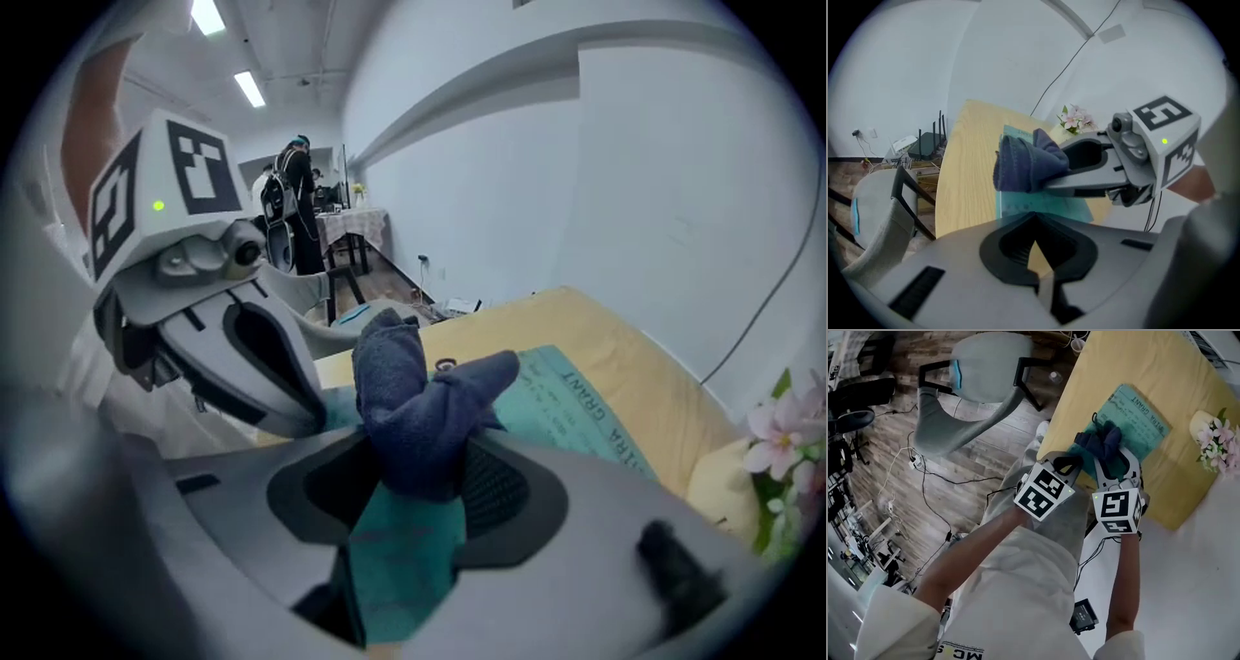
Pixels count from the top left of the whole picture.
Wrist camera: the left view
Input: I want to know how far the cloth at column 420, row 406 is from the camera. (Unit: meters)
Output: 0.086m.
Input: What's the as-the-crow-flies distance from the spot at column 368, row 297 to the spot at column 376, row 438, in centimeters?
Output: 191.3cm.
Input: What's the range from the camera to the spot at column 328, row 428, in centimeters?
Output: 12.3cm.
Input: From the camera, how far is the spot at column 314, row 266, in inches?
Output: 68.8in.
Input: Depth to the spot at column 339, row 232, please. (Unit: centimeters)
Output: 180.2cm.
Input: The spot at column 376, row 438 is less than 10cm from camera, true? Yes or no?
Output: Yes.
